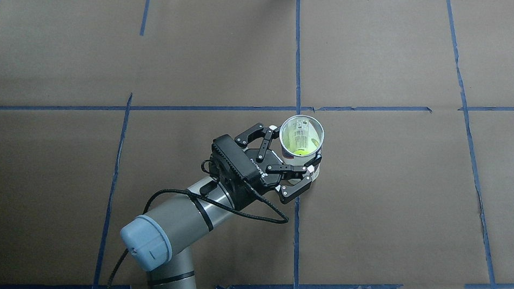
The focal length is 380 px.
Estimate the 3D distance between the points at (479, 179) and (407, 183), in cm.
16.0
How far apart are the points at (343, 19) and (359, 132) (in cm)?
32.5
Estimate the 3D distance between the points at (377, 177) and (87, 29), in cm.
82.2
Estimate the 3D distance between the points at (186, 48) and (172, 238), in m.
0.583
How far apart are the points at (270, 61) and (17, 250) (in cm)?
67.9
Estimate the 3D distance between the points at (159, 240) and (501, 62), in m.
0.883
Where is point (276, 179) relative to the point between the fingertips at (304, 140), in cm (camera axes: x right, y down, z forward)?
-4.4, 6.5, -5.9
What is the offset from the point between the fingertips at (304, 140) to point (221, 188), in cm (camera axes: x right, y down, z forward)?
-12.4, 7.6, -10.4
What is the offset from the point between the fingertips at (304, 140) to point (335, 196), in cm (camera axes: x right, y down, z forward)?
6.7, 11.6, 14.3
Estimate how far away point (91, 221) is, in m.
0.797
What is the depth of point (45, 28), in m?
0.972
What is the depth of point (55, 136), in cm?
86.1
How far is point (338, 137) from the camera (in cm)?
87.5
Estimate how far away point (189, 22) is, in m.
0.983
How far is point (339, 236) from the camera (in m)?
0.791
